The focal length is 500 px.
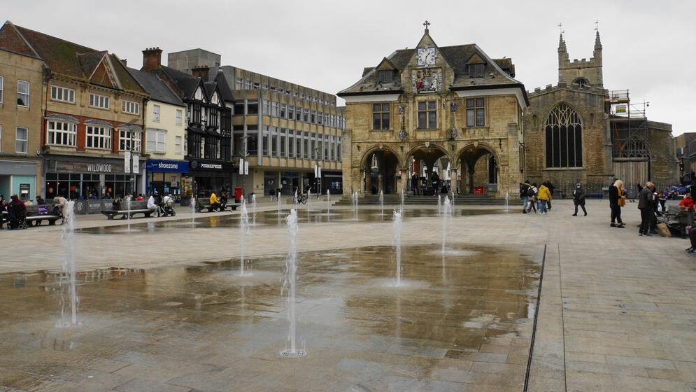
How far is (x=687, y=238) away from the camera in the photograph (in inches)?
585

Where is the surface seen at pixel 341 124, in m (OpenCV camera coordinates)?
(-1.07, -10.87, 77.00)

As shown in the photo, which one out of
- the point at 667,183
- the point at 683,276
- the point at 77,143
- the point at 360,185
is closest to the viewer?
the point at 683,276

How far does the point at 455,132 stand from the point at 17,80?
3198 centimetres

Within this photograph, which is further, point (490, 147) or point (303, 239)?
point (490, 147)

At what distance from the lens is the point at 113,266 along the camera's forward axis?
1035 centimetres

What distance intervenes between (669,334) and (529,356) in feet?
6.28

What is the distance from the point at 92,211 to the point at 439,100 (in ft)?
92.1

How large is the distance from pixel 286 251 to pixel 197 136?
143ft

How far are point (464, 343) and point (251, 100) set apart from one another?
191 feet

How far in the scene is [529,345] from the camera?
16.6 feet

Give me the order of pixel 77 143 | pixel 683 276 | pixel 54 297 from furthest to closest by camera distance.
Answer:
pixel 77 143 > pixel 683 276 > pixel 54 297

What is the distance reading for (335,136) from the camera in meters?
75.1

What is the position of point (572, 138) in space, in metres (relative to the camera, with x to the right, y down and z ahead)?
(24.23, -6.23, 54.25)

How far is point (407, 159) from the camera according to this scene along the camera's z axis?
44000 mm

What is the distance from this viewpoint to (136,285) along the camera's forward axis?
8.29 metres

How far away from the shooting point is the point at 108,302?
7.05 meters

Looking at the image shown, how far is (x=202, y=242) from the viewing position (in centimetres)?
1487

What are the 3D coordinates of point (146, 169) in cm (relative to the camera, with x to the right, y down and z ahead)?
(-1768, -236, 4412)

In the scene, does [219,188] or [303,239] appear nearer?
[303,239]

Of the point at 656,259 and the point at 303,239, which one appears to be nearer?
the point at 656,259

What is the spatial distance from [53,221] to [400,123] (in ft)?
93.6

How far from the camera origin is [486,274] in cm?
909
